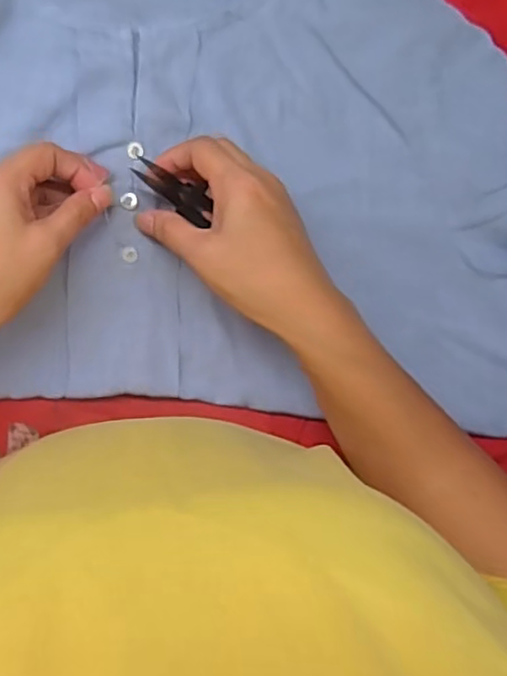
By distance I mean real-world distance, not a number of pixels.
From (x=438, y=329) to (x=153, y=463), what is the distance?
0.241 metres

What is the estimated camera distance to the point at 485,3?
44.2cm

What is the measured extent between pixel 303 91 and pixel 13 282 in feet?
0.771

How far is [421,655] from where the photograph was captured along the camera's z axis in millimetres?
211

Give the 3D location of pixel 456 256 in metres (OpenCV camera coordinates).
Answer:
(0.128, -0.059, 0.446)

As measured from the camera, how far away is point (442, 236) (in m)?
0.444

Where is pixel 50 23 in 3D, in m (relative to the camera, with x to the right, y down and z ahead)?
(-0.127, -0.201, 0.357)

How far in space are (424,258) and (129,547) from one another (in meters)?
0.297

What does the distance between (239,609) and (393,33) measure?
0.362 metres

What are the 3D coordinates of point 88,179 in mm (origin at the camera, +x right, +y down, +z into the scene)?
(-94, -92, 337)

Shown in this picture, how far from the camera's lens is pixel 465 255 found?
0.444m

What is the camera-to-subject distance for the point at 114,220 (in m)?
0.372

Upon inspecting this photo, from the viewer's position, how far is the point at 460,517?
36.0 cm

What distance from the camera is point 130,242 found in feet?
1.240

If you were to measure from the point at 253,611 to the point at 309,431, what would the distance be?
22.7 centimetres

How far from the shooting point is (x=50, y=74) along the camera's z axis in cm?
36.1

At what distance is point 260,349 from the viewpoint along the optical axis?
0.416m

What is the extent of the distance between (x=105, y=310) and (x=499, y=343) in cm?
25.6
